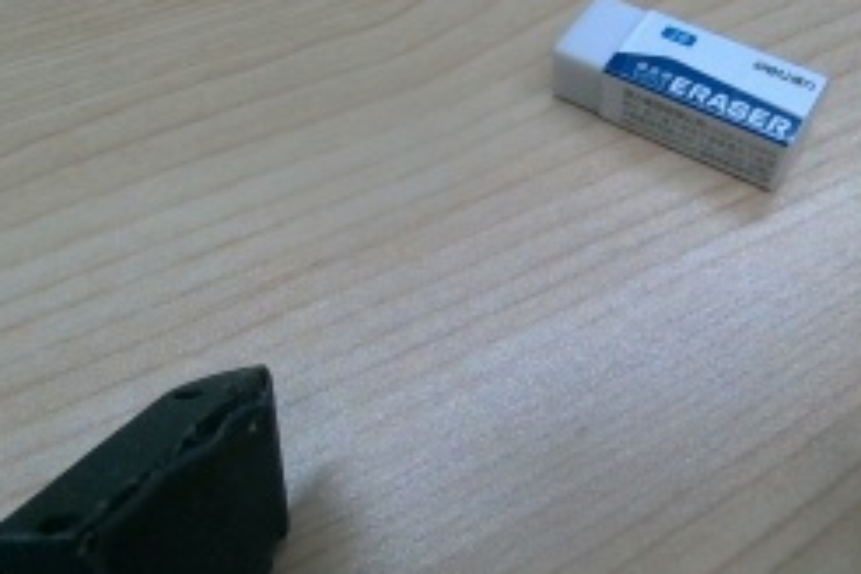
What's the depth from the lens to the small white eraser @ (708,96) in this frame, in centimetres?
That's 12.1 centimetres.

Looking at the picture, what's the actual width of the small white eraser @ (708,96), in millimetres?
That'd be about 19 millimetres.

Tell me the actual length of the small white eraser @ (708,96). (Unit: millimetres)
42 millimetres end to end.

